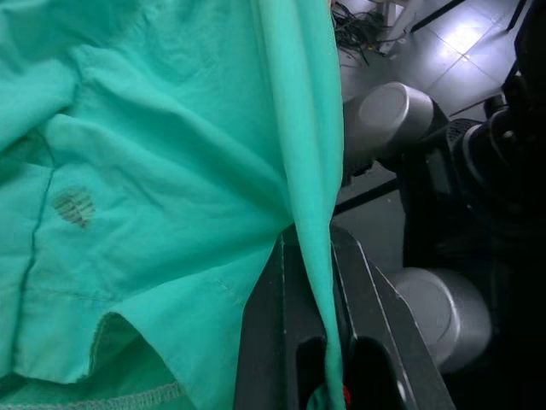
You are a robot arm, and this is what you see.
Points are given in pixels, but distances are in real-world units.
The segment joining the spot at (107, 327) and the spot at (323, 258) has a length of 0.06 m.
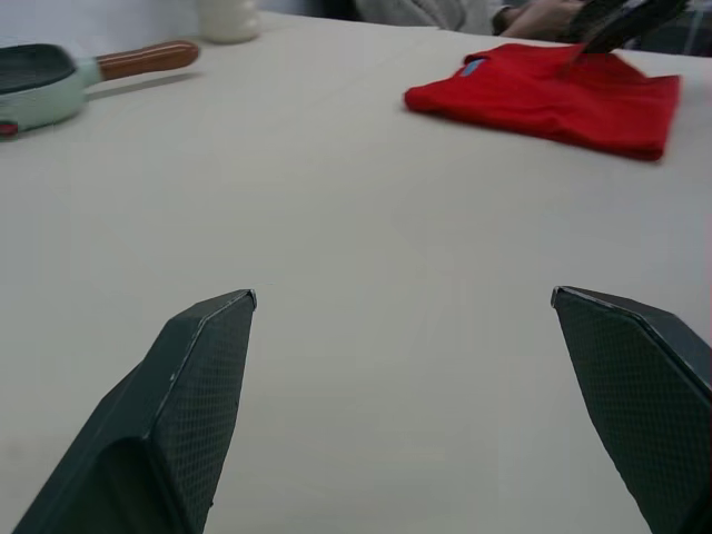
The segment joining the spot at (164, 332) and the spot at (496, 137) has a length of 0.41 m.
